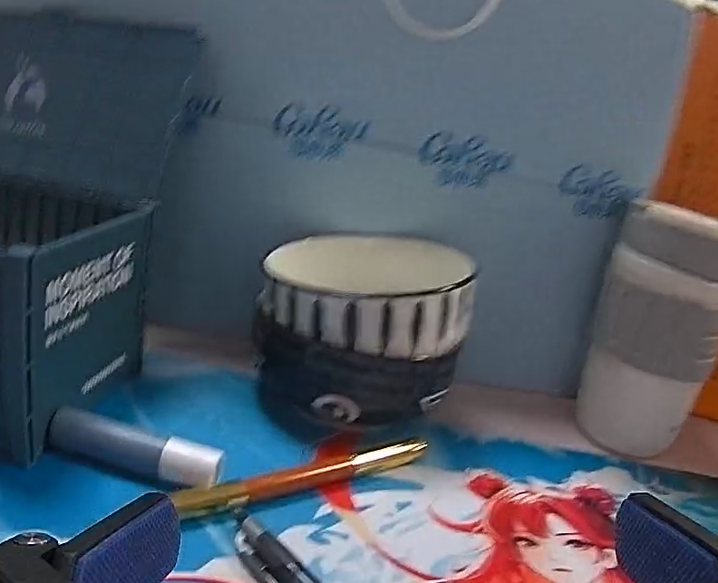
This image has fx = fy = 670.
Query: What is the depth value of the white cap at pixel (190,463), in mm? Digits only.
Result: 261
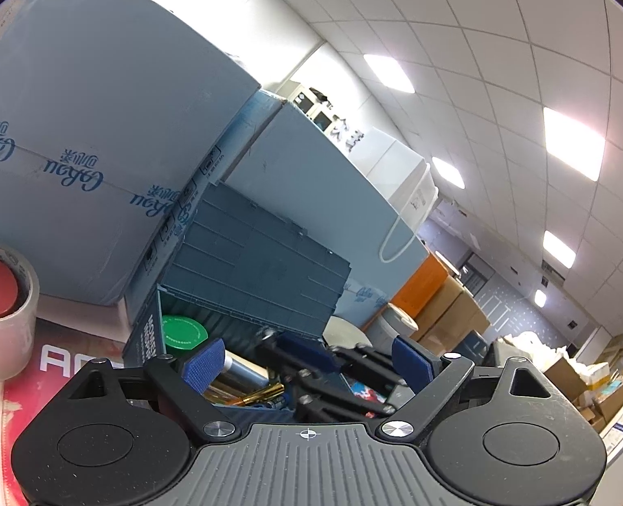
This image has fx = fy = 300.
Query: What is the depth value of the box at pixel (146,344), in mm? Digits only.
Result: 200
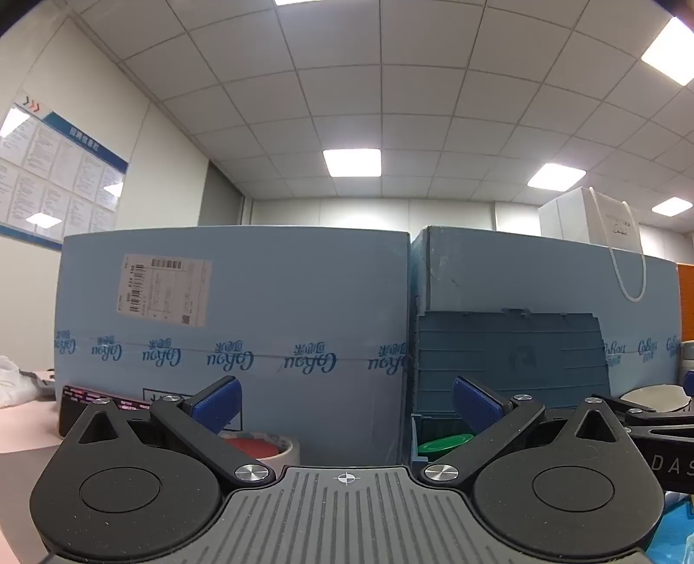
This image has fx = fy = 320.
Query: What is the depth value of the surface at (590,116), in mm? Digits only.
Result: 1812
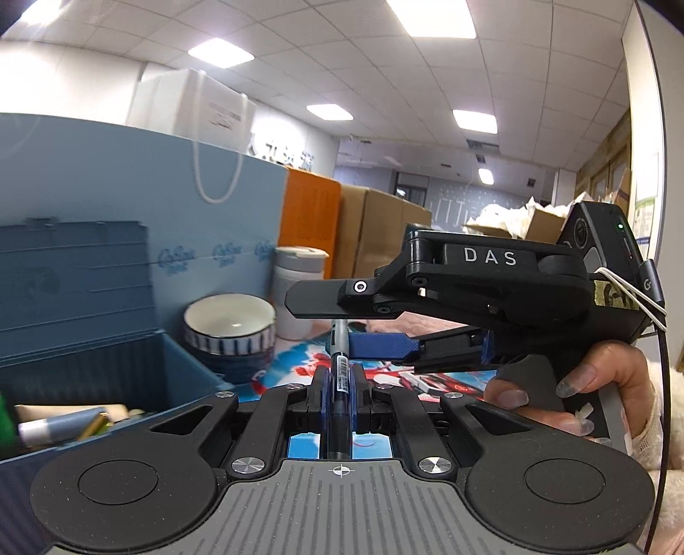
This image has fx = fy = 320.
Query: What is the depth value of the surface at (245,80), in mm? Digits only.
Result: 3414
